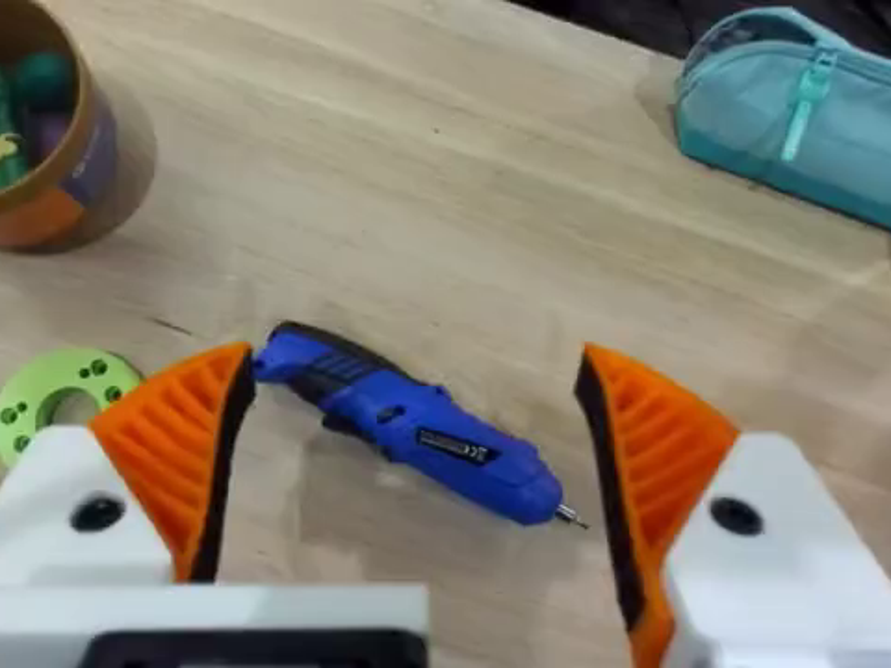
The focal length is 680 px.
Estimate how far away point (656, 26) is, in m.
1.220
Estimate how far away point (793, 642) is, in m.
0.103
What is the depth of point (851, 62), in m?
0.413
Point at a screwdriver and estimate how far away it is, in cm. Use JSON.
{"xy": [411, 427], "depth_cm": 39.5}
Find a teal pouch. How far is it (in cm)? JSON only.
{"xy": [828, 112], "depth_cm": 42.7}
